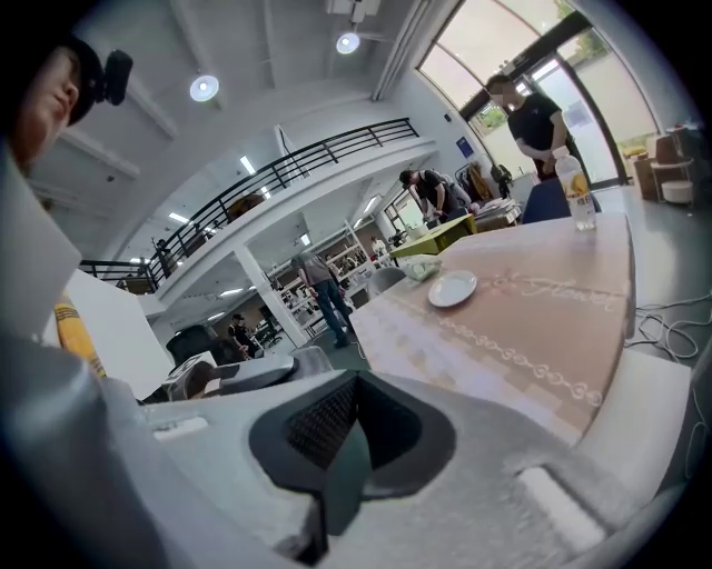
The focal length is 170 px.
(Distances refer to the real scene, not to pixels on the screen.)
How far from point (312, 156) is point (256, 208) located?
168.5 centimetres

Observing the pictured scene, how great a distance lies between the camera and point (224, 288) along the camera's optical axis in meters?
4.03

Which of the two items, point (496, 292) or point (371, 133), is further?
point (371, 133)

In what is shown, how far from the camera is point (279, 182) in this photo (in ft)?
9.99

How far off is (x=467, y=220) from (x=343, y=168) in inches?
103.63

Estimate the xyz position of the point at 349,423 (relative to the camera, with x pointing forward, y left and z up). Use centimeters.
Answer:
(8.8, 0.5, -8.8)

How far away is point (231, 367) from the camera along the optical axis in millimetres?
140

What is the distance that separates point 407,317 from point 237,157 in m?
4.91

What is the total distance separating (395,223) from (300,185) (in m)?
3.00

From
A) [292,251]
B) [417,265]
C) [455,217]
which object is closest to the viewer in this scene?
[417,265]

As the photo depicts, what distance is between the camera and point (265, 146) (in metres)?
3.00

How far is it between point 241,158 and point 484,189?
5497 mm

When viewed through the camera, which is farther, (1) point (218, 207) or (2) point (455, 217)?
(1) point (218, 207)

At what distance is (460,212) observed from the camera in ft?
5.62

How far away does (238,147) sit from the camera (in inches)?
108.45

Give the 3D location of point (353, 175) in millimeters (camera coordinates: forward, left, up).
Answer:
(3068, 81, 2224)

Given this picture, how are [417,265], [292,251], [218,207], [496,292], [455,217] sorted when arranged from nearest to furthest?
[496,292] → [417,265] → [455,217] → [218,207] → [292,251]

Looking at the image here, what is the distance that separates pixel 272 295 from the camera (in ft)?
9.50

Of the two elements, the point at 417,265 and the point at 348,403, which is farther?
the point at 417,265

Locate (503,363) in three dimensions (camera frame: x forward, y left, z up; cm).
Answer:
(15.6, -17.9, -9.8)

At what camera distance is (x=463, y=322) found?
26.8cm

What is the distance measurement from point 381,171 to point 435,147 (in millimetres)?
1785

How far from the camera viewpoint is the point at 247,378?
12.6 cm
